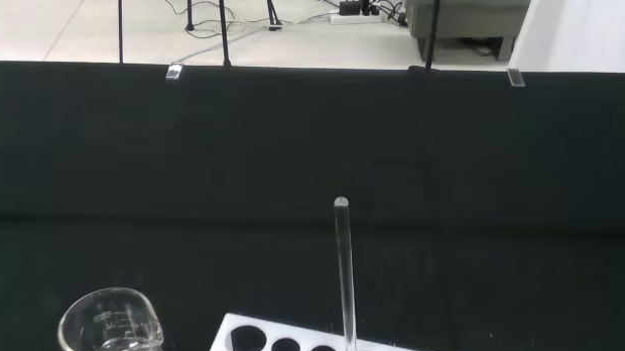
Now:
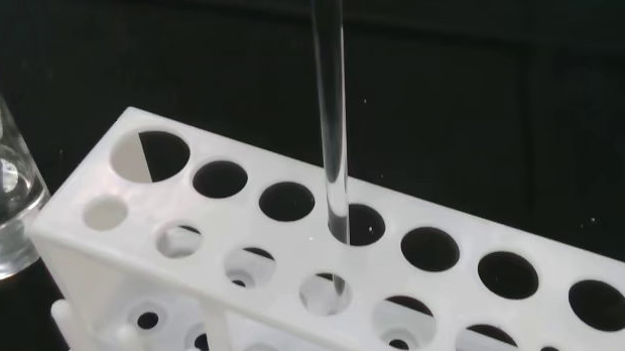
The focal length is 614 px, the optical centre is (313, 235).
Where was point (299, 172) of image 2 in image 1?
[327, 339]
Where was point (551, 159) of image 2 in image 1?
[463, 299]
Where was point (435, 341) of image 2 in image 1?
out of view
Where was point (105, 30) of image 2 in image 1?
[166, 245]
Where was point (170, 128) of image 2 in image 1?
[252, 323]
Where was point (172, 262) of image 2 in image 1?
out of view
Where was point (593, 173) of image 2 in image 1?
[489, 305]
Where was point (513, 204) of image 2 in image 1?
[444, 331]
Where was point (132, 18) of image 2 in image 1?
[182, 234]
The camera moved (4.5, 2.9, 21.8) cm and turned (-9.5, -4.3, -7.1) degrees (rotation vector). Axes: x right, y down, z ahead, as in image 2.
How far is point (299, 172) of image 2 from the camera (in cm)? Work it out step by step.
In image 1: (327, 339)
Lens distortion: small
With the camera's turn undone = (327, 339) rotated by (9.5, 4.3, 7.1) degrees = (366, 240)
Parallax in y = 240 - 172 = 68 px
Pixels from centre = 240 - 235 = 5 px
Depth = (focal length * move down - pixels from centre * move ahead) / parallax = (614 * 2.9 - 5 * 21.8) / 68 = (1780.6 - 109) / 68 = 1671.6 / 68 = 24.6 cm
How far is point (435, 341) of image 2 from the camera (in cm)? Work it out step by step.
In image 1: out of view, so can't triangulate
Estimated depth ~ 20.0 cm
